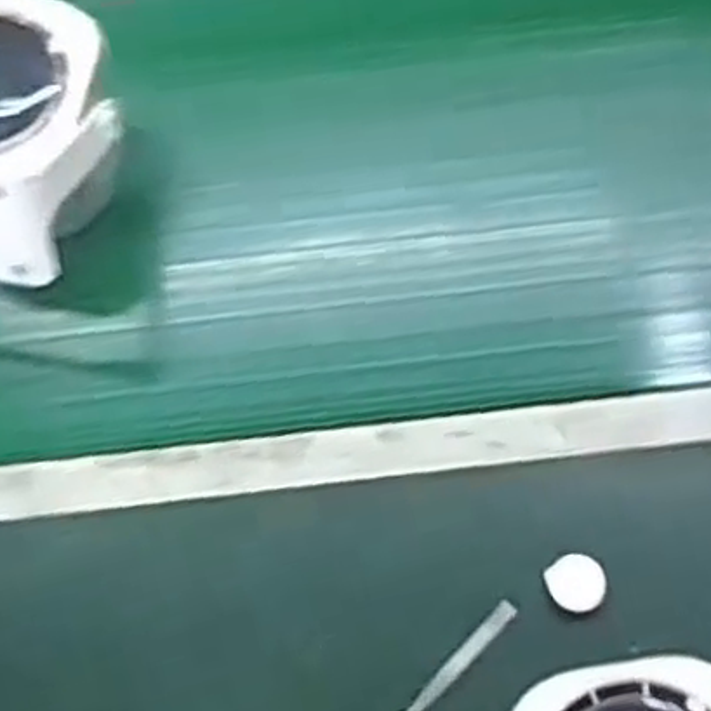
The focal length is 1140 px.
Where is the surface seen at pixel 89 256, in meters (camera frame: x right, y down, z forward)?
(-0.208, -0.076, 0.970)

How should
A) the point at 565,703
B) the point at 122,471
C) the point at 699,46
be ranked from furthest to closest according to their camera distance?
the point at 699,46 → the point at 122,471 → the point at 565,703

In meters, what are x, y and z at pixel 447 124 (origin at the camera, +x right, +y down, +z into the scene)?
(0.094, -0.224, 1.144)

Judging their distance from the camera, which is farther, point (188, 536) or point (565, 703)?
point (188, 536)

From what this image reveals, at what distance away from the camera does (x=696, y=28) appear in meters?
1.063

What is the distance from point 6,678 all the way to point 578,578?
369mm

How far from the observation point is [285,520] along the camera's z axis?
2.525 feet

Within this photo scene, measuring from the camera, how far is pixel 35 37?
868mm

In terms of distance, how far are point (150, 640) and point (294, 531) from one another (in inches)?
4.52

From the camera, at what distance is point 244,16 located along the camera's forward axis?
3.645ft

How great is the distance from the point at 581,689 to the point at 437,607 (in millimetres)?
170

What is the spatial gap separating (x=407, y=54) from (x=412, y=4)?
0.045 meters

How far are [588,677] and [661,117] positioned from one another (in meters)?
0.648

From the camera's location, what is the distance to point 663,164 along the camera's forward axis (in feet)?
3.621

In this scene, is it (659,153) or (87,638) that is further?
(659,153)

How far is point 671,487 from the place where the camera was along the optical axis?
77.4cm

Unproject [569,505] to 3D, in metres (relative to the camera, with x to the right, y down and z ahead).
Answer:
(0.150, 0.104, 0.781)

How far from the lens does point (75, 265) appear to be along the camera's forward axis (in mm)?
962

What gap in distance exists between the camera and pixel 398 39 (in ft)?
3.711

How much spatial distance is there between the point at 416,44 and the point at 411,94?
0.046 metres

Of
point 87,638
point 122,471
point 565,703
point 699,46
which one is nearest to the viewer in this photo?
point 565,703

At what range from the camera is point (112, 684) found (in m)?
0.737

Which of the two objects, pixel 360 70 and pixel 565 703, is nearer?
pixel 565 703
